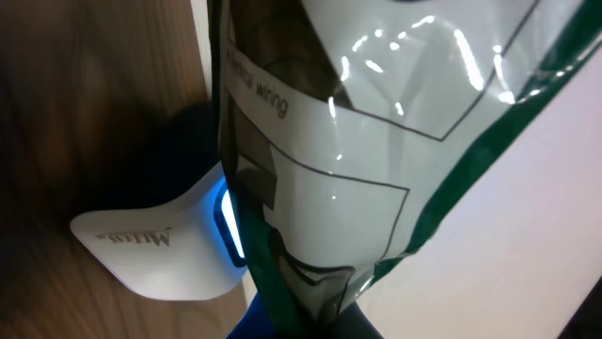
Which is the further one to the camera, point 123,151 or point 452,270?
point 452,270

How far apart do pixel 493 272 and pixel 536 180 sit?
0.109m

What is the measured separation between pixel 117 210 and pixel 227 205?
0.158 ft

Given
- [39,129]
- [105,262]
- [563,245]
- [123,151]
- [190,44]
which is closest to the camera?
[39,129]

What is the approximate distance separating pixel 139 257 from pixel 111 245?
1.4cm

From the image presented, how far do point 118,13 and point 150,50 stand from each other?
2.9 cm

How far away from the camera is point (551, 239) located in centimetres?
26.4

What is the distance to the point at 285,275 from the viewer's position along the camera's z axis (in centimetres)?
6.6

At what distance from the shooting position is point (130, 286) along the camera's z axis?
6.57 inches

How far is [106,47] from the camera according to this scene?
0.158m

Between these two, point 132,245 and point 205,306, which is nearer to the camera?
point 132,245

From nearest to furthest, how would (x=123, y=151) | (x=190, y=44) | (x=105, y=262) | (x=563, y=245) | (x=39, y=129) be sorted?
(x=39, y=129)
(x=105, y=262)
(x=123, y=151)
(x=190, y=44)
(x=563, y=245)

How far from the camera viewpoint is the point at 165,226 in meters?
0.133

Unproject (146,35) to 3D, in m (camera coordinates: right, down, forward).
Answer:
(-0.093, -0.081, 0.186)

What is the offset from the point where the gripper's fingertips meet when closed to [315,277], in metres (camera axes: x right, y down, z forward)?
(0.004, -0.012, -0.030)

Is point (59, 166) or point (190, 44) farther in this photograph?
point (190, 44)

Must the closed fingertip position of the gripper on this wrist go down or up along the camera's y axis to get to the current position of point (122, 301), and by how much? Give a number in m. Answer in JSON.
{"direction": "down", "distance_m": 0.047}

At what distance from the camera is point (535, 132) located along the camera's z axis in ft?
0.723

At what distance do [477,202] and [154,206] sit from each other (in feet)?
0.827

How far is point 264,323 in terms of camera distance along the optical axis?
60mm

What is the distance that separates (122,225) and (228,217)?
0.155ft

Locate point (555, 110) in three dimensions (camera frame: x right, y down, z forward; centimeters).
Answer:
(17.9, -4.0, 21.0)

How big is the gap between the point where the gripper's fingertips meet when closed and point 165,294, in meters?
0.111

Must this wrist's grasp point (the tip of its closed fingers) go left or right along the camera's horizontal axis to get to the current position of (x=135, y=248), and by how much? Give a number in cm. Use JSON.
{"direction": "left", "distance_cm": 7.5}

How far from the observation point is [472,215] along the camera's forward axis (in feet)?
0.880

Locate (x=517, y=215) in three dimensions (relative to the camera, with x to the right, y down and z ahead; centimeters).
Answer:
(18.8, 4.0, 25.9)

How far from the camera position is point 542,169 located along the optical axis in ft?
0.767
